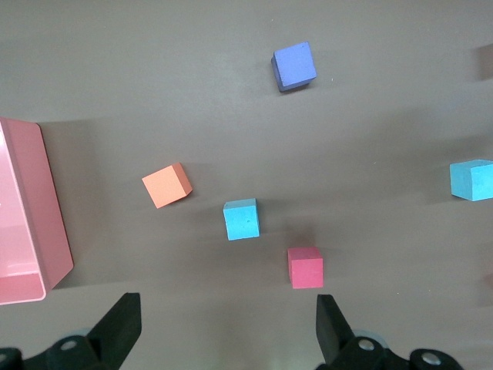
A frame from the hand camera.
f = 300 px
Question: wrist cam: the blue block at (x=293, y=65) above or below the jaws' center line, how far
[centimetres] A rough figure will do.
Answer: Up by 24 cm.

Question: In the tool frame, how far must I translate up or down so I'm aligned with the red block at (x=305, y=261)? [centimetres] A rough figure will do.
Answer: Down by 11 cm.

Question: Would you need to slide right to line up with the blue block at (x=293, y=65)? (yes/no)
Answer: Yes.

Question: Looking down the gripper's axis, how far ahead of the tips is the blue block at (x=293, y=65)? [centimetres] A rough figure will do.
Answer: 35 cm.

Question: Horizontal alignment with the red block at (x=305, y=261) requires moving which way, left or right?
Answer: Right.

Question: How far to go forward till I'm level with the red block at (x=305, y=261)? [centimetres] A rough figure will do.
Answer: 38 cm.

